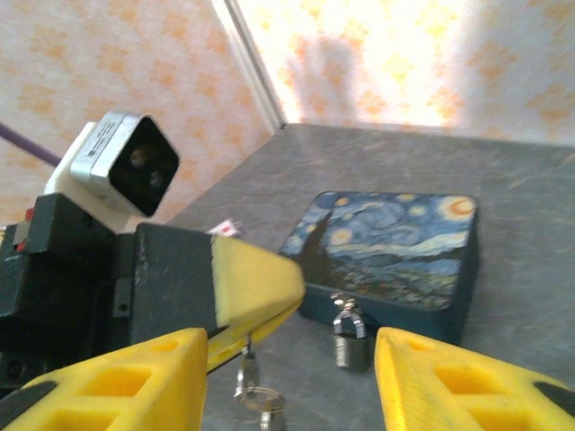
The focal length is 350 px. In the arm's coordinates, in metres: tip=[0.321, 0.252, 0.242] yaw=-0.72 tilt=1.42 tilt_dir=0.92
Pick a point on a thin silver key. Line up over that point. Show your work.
Thin silver key: at (246, 366)
Where the gripper would land: below the image
Error right in the image ≈ -0.033 m
Error up in the image ≈ 0.019 m
Image right, in the arm's axes = (cos(yaw), sin(yaw)) = (cos(-0.72), sin(-0.72)) = (0.752, -0.659)
Image up, in the arm's axes = (-sin(yaw), cos(yaw)) = (0.659, 0.752)
Move = error right × image right + error up × image up = -0.033 × (0.752, -0.659) + 0.019 × (0.659, 0.752) = (-0.012, 0.036) m
Goal = tip + move = (0.321, 0.252) + (-0.012, 0.036) = (0.309, 0.288) m
Distance to move = √((-0.012)² + 0.036²) = 0.038 m
Already lined up (within 0.02 m)? 0.038 ≥ 0.02, so no
